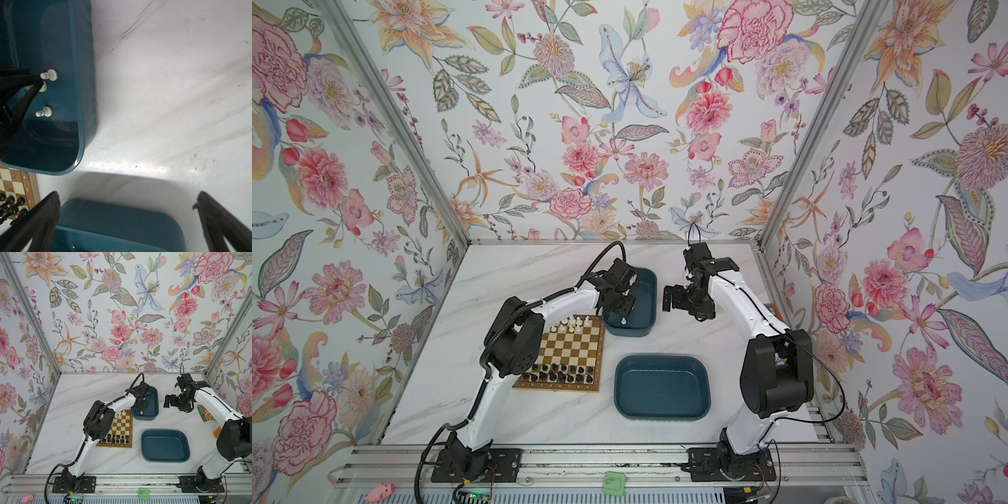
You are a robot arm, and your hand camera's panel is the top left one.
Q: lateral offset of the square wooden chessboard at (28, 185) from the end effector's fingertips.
Maybe 18.7 cm to the left.
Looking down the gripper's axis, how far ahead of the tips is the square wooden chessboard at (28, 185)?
That'd be 12.7 cm.
